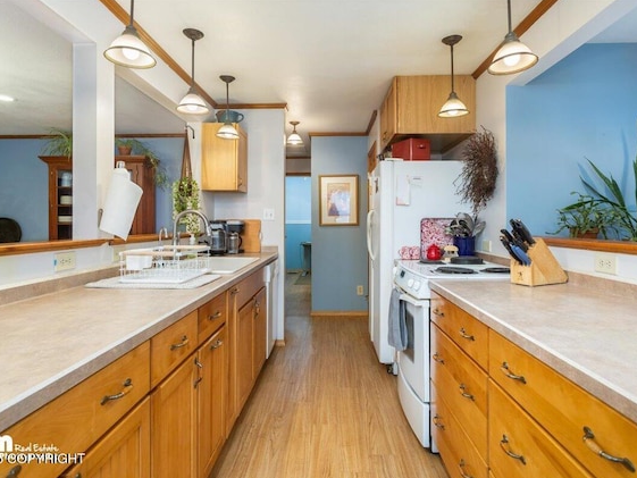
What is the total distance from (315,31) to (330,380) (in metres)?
2.44

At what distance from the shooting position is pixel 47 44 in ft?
8.04

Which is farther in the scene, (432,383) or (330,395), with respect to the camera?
(330,395)

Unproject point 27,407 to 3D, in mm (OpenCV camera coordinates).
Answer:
(-472, 273, 571)

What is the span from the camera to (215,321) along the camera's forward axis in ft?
5.11

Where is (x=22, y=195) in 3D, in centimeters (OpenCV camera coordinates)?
(-403, -59, 477)

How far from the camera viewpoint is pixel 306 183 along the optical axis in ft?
27.8

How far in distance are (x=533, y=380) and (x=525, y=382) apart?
5 centimetres

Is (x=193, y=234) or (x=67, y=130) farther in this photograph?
(x=67, y=130)

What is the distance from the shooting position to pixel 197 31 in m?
2.16

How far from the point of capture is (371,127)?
4224 mm

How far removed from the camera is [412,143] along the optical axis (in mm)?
2876

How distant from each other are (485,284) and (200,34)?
7.34 feet

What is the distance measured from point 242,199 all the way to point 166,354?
256cm

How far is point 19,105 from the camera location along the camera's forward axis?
3615mm

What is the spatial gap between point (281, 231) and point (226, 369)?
1894 millimetres

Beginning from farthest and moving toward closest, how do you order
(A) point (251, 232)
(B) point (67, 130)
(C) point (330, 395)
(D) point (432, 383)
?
(B) point (67, 130), (A) point (251, 232), (C) point (330, 395), (D) point (432, 383)

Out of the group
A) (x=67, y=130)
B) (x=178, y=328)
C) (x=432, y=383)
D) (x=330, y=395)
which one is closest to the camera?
(x=178, y=328)

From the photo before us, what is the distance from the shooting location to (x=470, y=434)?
1294 mm

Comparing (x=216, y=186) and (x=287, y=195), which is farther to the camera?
(x=287, y=195)

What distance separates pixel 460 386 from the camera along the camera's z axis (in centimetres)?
140

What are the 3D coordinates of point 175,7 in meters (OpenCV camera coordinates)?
(-0.80, -1.29, 1.94)

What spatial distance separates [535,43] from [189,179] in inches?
105
